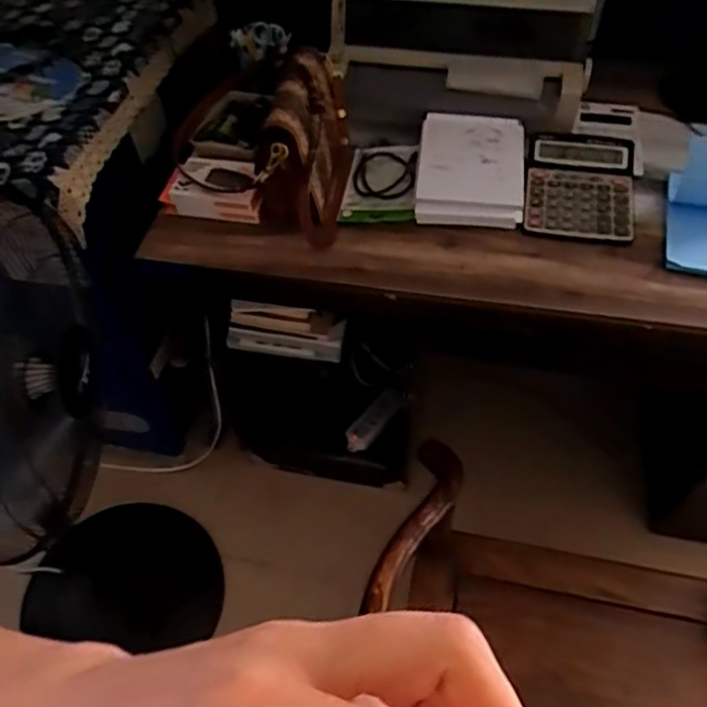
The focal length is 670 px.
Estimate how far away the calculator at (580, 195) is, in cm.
97.6
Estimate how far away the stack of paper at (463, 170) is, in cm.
96.8
